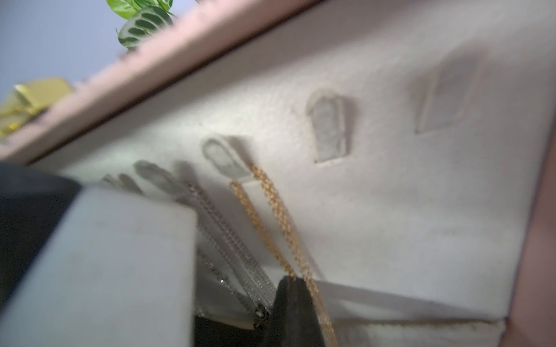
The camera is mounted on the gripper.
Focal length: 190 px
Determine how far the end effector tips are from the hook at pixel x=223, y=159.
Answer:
66 mm
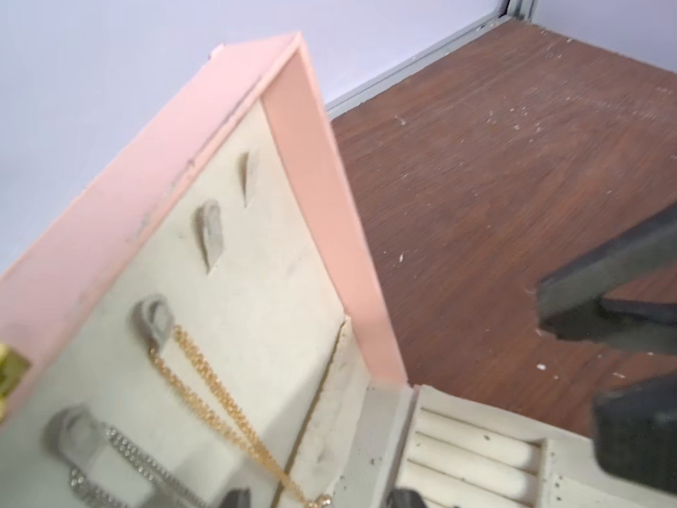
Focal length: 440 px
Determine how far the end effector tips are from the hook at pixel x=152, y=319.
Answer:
55 mm
